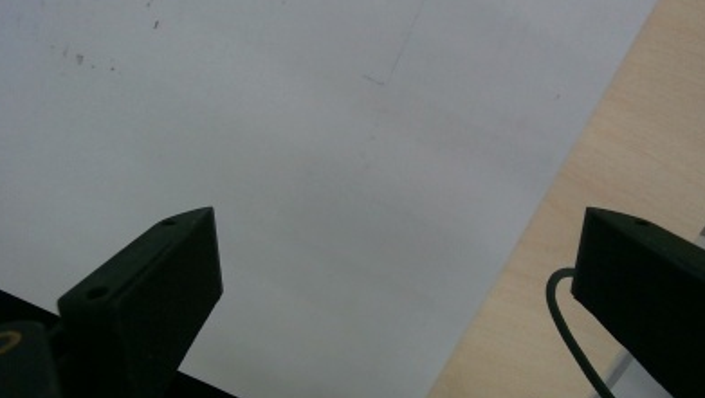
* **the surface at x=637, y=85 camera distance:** 28.3 cm
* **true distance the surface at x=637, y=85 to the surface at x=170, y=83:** 34.3 cm
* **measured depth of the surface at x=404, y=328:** 31.1 cm
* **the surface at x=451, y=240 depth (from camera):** 29.7 cm
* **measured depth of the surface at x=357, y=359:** 31.8 cm
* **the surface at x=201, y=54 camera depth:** 28.3 cm
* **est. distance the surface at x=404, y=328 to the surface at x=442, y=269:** 5.8 cm
